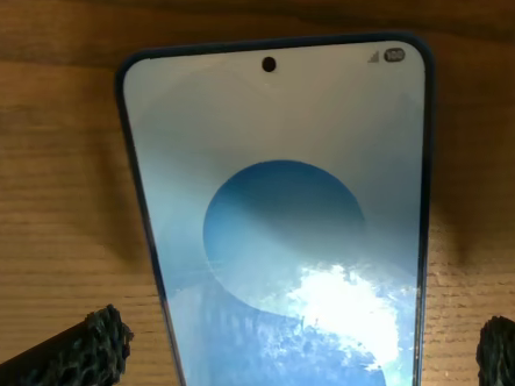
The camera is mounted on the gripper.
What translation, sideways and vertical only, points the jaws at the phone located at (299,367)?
right 0.0 inches, down 0.9 inches
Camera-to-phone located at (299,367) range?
4.5 inches
